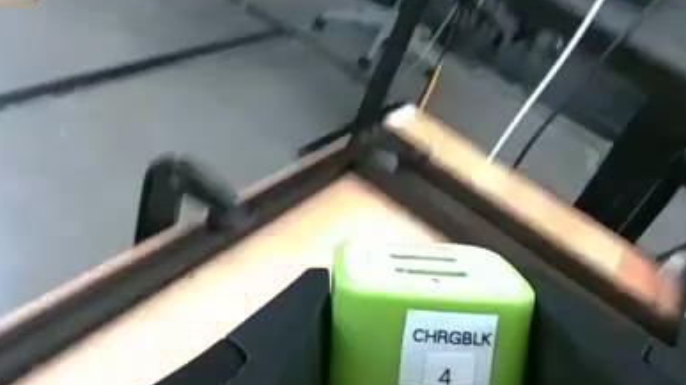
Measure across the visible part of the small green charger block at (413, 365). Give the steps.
Physical size: about 2.9 cm
Endpoints: (330, 362), (521, 371)
Size in pixels = sqrt((521 - 330)^2 + (371 - 362)^2) = 191 px
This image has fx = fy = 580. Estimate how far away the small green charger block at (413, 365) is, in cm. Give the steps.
Depth = focal length * physical size / size in pixels = 580 * 2.9 / 191 = 8.8 cm
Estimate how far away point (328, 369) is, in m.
0.089
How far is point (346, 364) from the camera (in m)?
0.085
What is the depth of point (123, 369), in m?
0.300
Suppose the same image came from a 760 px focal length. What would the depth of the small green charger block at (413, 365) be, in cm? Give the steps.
Depth = focal length * physical size / size in pixels = 760 * 2.9 / 191 = 11.5 cm
